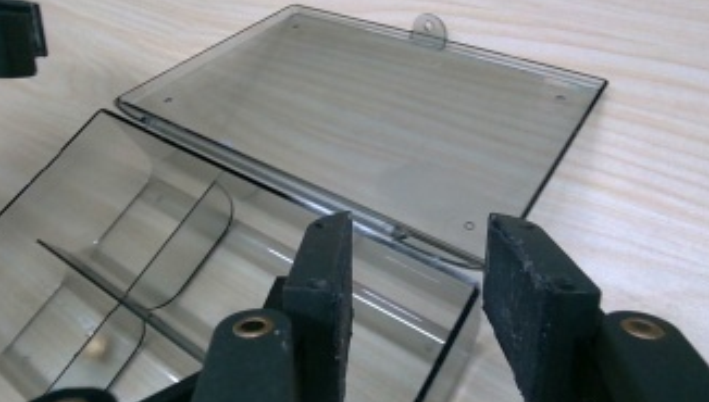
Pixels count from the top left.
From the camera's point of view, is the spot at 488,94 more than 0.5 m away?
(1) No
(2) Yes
(1) No

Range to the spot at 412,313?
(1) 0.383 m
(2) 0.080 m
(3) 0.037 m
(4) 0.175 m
(4) 0.175 m

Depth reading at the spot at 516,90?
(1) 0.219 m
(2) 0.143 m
(1) 0.219 m

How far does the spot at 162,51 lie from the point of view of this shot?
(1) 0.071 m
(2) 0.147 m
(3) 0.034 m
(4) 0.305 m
(4) 0.305 m

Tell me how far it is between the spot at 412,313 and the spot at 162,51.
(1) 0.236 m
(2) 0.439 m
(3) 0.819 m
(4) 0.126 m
(1) 0.236 m

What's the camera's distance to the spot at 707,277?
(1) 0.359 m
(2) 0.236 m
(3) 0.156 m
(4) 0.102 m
(3) 0.156 m

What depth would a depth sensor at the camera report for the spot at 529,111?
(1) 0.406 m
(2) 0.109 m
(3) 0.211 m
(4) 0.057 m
(3) 0.211 m

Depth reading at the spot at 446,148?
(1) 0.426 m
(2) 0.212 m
(2) 0.212 m

